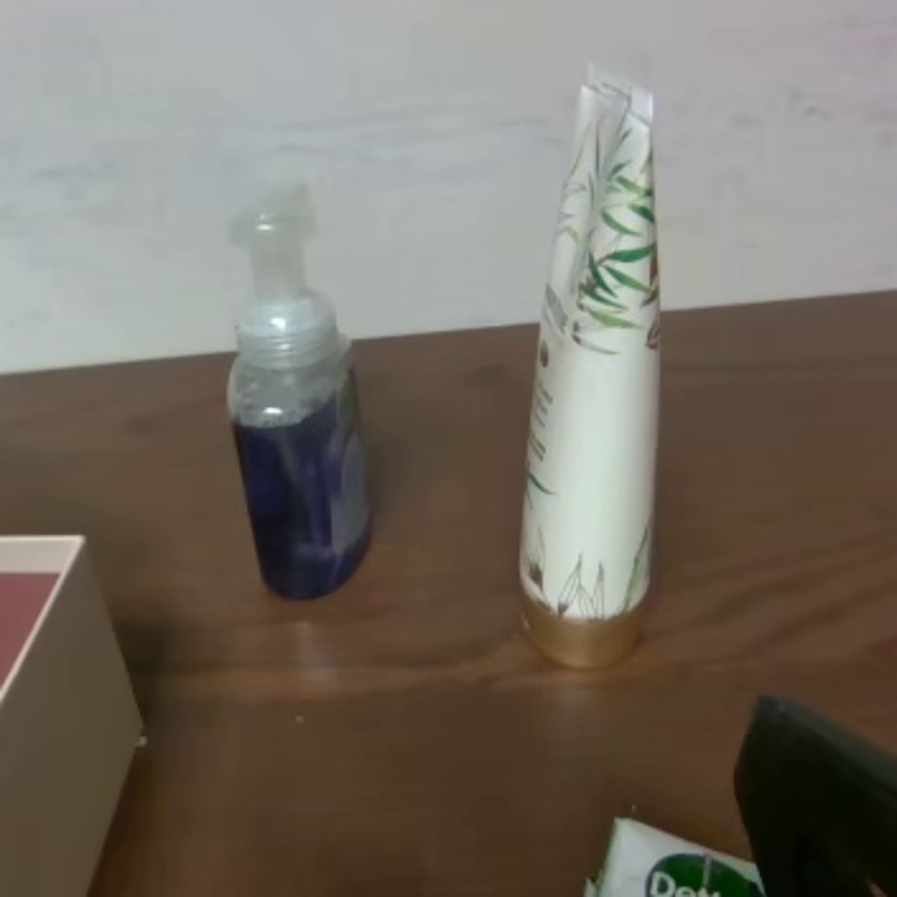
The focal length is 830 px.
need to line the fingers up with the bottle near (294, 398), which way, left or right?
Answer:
Left.
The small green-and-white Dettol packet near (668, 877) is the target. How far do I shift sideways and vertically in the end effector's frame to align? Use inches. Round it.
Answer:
Right 4 inches; down 5 inches.
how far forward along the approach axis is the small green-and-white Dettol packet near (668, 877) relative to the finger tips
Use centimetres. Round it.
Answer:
8 centimetres.
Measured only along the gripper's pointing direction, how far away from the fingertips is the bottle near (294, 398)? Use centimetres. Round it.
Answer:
23 centimetres.
